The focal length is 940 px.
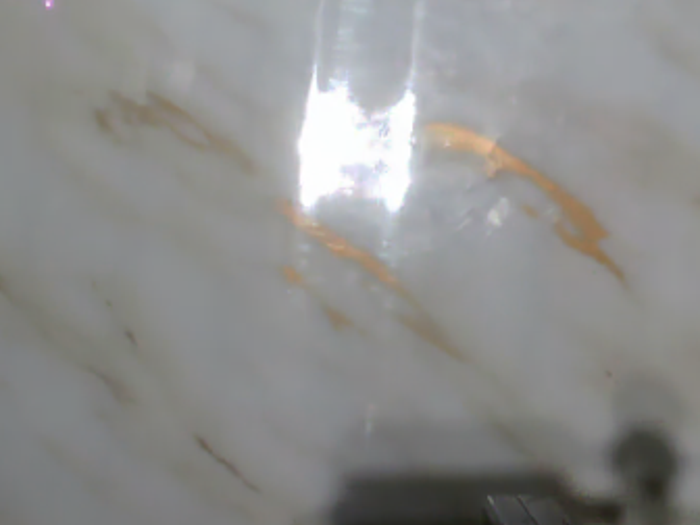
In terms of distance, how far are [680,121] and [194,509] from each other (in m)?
0.273

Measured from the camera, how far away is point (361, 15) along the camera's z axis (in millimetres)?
420

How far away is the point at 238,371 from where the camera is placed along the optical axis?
1.365 feet

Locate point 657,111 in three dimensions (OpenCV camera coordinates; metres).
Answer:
(0.134, -0.066, 0.415)

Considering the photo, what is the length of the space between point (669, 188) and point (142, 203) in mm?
232

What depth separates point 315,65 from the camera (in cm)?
42.0

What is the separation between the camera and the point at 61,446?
417mm

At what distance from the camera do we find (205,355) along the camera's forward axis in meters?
0.417

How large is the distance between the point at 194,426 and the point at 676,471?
21.3cm

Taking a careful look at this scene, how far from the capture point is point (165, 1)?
423 mm

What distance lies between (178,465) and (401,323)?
0.384 feet

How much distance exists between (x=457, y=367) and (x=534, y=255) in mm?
60

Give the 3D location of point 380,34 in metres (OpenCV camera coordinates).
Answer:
(0.013, -0.100, 0.419)

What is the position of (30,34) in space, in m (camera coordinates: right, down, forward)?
(-0.141, -0.100, 0.424)

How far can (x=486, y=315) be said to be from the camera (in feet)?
1.361

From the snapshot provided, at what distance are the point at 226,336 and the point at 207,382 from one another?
2.2cm

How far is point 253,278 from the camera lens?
0.417m

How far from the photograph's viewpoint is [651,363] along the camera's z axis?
0.412 metres
